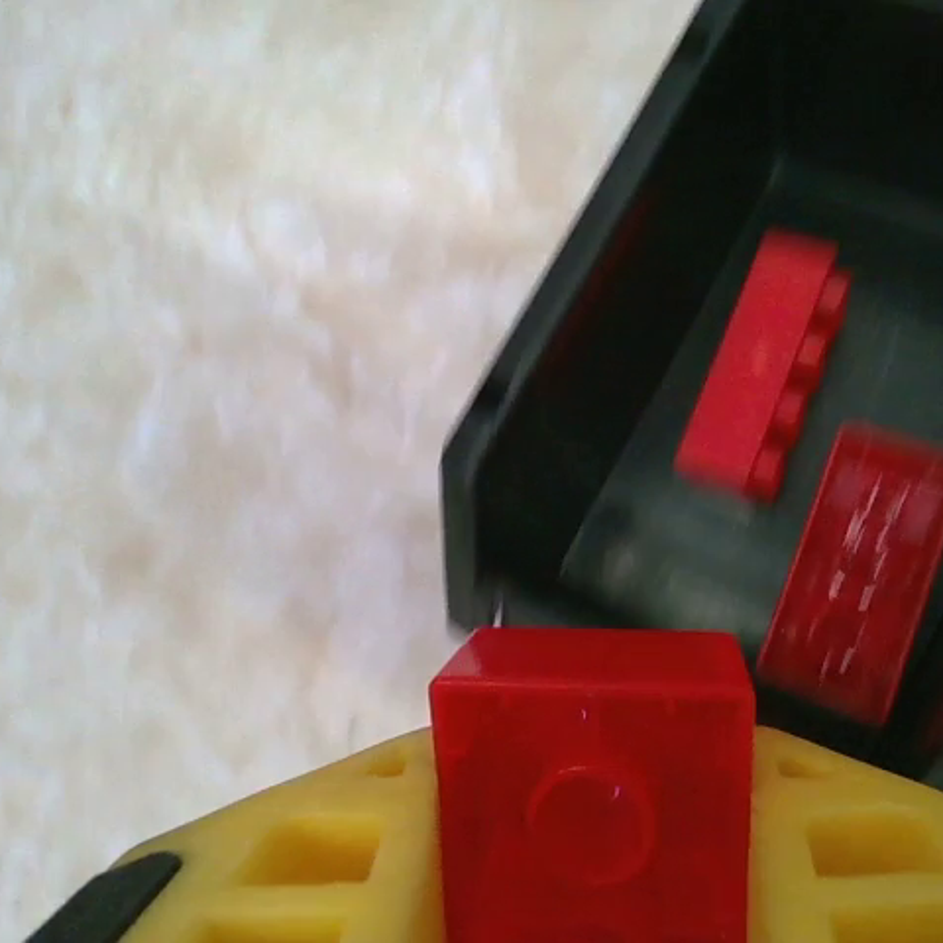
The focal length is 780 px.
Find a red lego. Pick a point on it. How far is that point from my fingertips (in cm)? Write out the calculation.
Where the fingertips would meet: at (573, 771), depth ~ 9.3 cm
Red lego: at (590, 767), depth ~ 7.2 cm
Ahead = object depth - fingertip depth = 7.2 - 9.3 = -2.1 cm
Right of the fingertips ~ 0.1 cm
Down from the fingertips ~ -0.9 cm
Straight-line distance = sqrt(ahead**2 + right**2 + down**2) = sqrt((-2.1)**2 + 0.1**2 + (-0.9)**2) = 2.3 cm
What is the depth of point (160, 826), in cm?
25.1
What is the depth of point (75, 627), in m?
0.277
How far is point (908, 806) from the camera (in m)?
0.070
